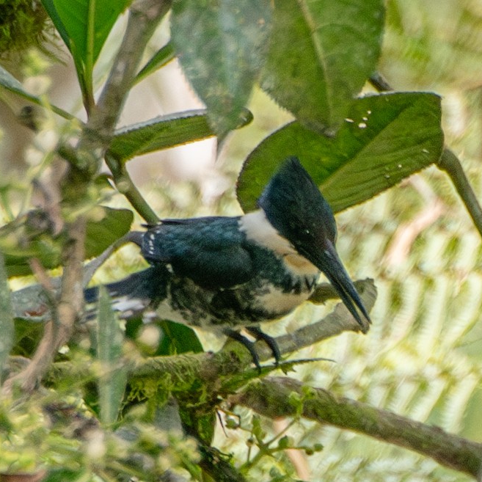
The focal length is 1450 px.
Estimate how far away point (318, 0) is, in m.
0.857
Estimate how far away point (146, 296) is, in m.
1.293
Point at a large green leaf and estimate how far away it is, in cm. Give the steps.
Pixel: (354, 149)
Edge pixels: (238, 182), (440, 126)
Size in pixels = sqrt((440 - 238)^2 + (182 - 126)^2) = 210 px
Physical size ≈ 14.7 cm
Distance = focal length * physical size / size in pixels = 1450 * 14.7 / 210 = 101.5 cm
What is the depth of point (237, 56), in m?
0.790
